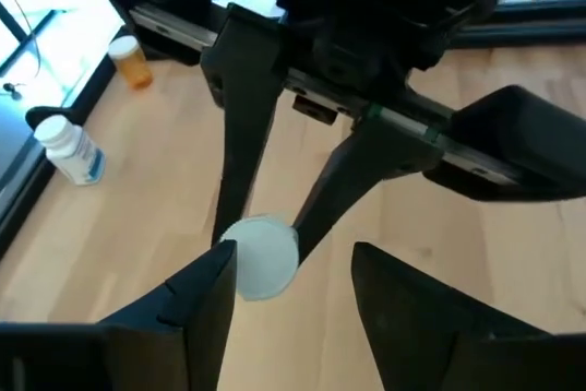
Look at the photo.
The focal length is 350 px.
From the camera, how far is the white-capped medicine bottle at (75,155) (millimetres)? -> 425
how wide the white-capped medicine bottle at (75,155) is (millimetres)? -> 52
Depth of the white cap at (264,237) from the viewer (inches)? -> 4.6
